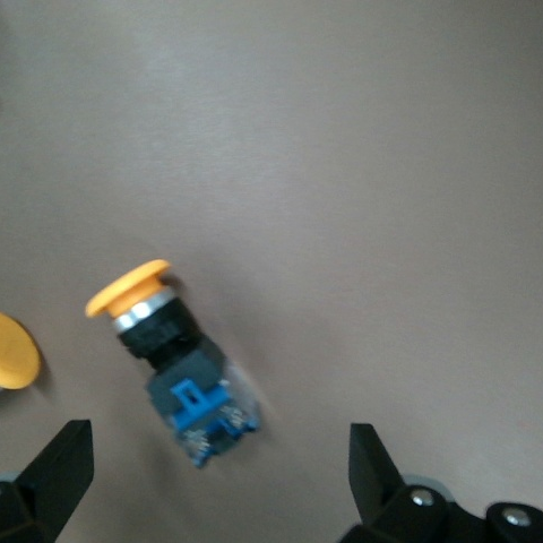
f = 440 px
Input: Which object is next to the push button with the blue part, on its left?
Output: A round yellow object
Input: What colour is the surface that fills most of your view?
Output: The surface is grey.
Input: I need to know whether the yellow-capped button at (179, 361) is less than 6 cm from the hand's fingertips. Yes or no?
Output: Yes
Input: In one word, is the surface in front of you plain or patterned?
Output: Plain
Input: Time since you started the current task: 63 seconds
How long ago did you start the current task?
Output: 63 seconds ago
